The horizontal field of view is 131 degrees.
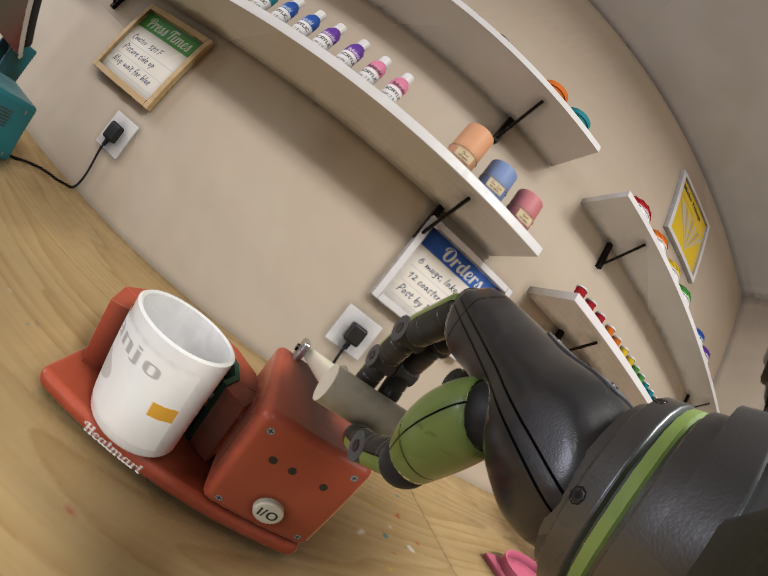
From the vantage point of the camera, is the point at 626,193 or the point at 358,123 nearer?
the point at 358,123

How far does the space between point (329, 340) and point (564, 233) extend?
62.7cm

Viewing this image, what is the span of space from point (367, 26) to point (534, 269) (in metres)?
0.70

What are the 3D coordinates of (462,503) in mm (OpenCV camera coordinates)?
(163, 447, 585)

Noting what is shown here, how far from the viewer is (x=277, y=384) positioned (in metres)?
0.23

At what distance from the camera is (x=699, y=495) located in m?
0.03

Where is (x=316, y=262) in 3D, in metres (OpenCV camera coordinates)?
(-0.129, -0.049, 0.633)

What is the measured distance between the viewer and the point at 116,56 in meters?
0.46

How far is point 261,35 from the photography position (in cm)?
45.6

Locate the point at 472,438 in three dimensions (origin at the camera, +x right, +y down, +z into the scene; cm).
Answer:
(2.6, 4.4, 9.0)

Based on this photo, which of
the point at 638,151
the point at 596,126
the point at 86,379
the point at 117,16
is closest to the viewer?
the point at 86,379

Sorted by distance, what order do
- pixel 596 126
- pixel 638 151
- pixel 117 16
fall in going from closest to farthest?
1. pixel 117 16
2. pixel 596 126
3. pixel 638 151

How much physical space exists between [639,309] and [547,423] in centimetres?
112.9

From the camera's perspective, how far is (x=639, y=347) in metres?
0.89

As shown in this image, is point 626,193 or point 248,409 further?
point 626,193

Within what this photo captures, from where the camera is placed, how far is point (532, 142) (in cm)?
71.1

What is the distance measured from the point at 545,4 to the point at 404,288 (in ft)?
3.33

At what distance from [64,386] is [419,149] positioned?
0.55m

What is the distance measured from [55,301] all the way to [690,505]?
0.44 metres

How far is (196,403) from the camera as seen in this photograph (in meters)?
0.18

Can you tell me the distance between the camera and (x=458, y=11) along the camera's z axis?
0.49 meters

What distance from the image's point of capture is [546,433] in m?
0.07
